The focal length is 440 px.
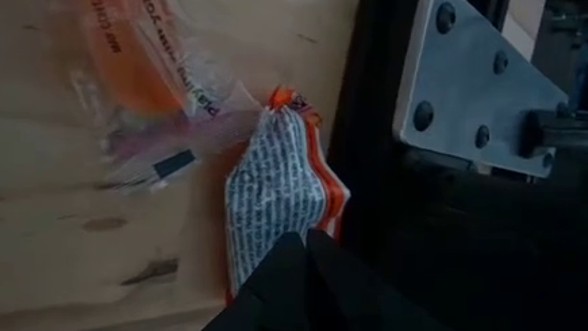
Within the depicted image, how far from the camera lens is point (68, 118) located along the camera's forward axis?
84mm

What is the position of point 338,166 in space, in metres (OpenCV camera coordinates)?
(0.014, 0.001, 0.149)

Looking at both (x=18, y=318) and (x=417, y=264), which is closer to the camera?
(x=18, y=318)

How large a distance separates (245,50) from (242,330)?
76 millimetres

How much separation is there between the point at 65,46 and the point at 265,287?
59 millimetres

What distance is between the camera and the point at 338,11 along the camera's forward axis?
0.458ft

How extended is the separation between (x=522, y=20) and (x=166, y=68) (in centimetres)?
22.6

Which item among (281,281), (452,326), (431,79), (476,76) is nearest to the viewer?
(281,281)

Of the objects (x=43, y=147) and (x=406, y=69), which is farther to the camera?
(x=406, y=69)

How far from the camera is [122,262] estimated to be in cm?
9.8

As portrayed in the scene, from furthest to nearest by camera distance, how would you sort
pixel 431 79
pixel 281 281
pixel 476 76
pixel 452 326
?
pixel 476 76
pixel 431 79
pixel 452 326
pixel 281 281

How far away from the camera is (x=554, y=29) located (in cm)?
267.8

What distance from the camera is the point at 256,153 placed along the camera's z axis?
4.39 inches

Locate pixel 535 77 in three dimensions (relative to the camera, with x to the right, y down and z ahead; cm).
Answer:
(11.7, -4.2, 22.4)

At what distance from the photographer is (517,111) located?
0.697 feet

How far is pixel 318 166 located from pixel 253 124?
0.021 metres

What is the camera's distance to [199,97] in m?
0.102

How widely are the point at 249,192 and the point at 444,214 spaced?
0.052 metres

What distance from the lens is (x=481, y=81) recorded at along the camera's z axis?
173 millimetres

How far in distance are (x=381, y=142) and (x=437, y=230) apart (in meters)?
0.033

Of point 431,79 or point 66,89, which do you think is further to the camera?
point 431,79

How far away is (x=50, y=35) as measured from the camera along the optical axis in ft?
0.257

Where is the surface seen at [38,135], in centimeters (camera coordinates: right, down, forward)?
(-4.9, -0.6, 8.0)
